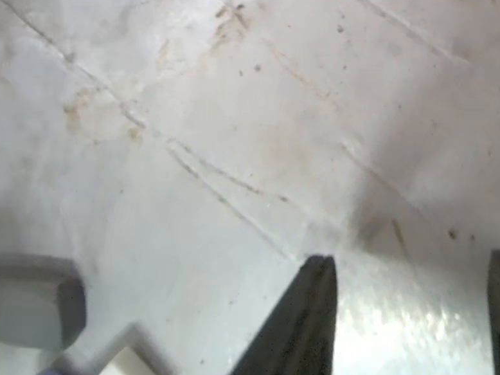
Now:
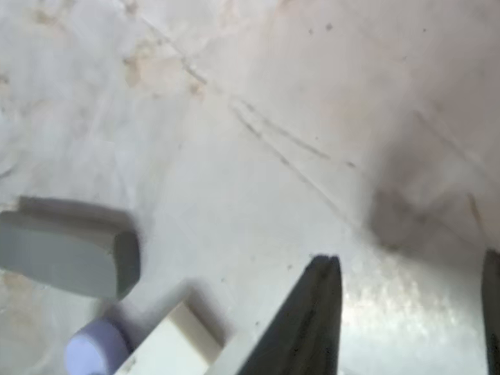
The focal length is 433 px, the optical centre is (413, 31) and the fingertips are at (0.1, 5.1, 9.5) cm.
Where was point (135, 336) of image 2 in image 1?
out of view
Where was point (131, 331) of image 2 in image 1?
out of view
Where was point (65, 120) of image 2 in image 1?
[8, 171]
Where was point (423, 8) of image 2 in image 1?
[343, 46]
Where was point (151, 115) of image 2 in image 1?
[92, 161]
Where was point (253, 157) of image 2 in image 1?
[192, 197]
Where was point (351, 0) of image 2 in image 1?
[276, 42]
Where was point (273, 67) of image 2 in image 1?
[207, 109]
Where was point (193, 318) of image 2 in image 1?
[139, 361]
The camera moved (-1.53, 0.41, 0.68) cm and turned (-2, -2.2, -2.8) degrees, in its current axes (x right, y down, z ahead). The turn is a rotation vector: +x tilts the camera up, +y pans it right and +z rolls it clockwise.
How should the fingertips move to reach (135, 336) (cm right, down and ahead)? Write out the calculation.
Same point in image 1: out of view, so can't triangulate
Depth ≈ 13.1 cm
Right of the camera ≈ -8.5 cm
Down from the camera ≈ 8.6 cm
From the fingertips = (right, down, depth) - fingertips = (-8.5, 8.6, 13.1) - (0.1, 5.1, 9.5) = (-8.6, 3.5, 3.6) cm
Between the fingers? no
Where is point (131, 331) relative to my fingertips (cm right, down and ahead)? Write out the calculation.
Same point in image 1: out of view, so can't triangulate
Depth ≈ 13.2 cm
Right of the camera ≈ -8.6 cm
Down from the camera ≈ 8.6 cm
From the fingertips = (right, down, depth) - fingertips = (-8.6, 8.6, 13.2) - (0.1, 5.1, 9.5) = (-8.7, 3.5, 3.7) cm
Between the fingers? no
